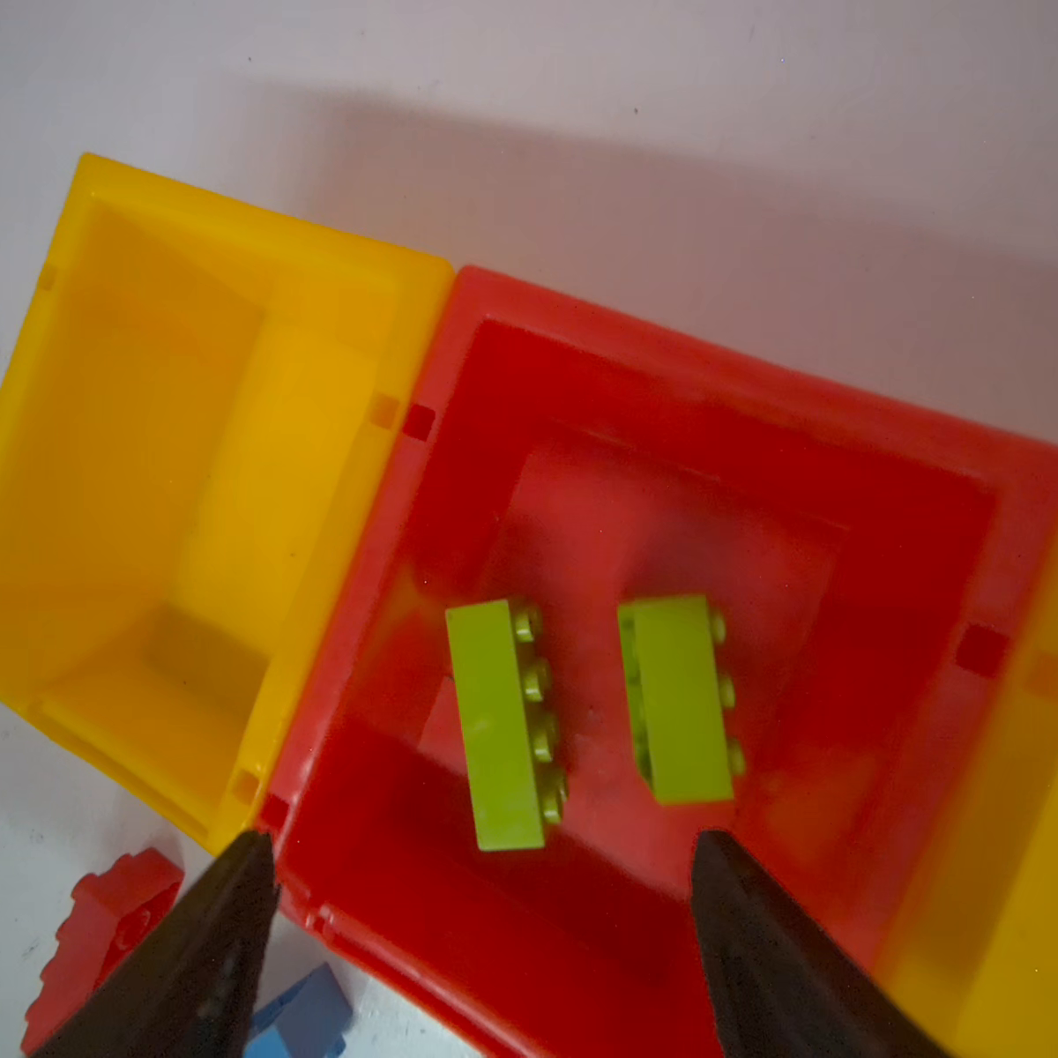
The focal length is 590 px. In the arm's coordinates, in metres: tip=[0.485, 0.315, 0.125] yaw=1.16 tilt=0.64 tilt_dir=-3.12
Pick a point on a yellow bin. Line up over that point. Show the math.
Yellow bin: at (199, 413)
Where the gripper would land: (549, 748)
Offset right in the picture ~ -0.135 m
Offset up in the picture ~ 0.104 m
Picture right, in the arm's axes = (cos(yaw), sin(yaw)) = (cos(1.16), sin(1.16)) = (0.399, 0.917)
Picture up, in the arm's axes = (-sin(yaw), cos(yaw)) = (-0.917, 0.399)
Move = offset right * picture right + offset up * picture up = -0.135 * (0.399, 0.917) + 0.104 * (-0.917, 0.399) = (-0.149, -0.082) m
New position = tip + move = (0.485, 0.315) + (-0.149, -0.082) = (0.336, 0.233) m
Distance to move = sqrt((-0.149)**2 + (-0.082)**2) = 0.170 m
Lined up before moving (within 0.02 m)? 0.170 >= 0.02, so no
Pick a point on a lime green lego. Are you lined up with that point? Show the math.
Lime green lego: at (510, 736)
Where the gripper would land: (549, 748)
Offset right in the picture ~ -0.010 m
Offset up in the picture ~ 0.003 m
Picture right, in the arm's axes = (cos(yaw), sin(yaw)) = (cos(1.16), sin(1.16)) = (0.399, 0.917)
Picture up, in the arm's axes = (-sin(yaw), cos(yaw)) = (-0.917, 0.399)
Move = offset right * picture right + offset up * picture up = -0.010 * (0.399, 0.917) + 0.003 * (-0.917, 0.399) = (-0.007, -0.008) m
New position = tip + move = (0.485, 0.315) + (-0.007, -0.008) = (0.478, 0.307) m
Distance to move = sqrt((-0.007)**2 + (-0.008)**2) = 0.011 m
Lined up (within 0.02 m)? 0.011 < 0.02, so yes
